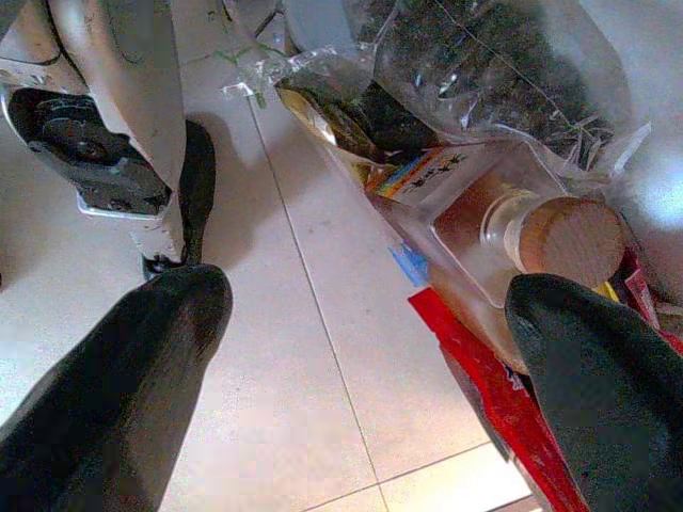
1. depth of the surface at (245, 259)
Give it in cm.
57.6 cm
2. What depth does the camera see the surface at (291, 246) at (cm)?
58.2 cm
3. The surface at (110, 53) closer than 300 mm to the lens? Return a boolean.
true
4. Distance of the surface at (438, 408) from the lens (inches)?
25.2 in
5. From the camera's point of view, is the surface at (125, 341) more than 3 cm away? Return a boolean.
true
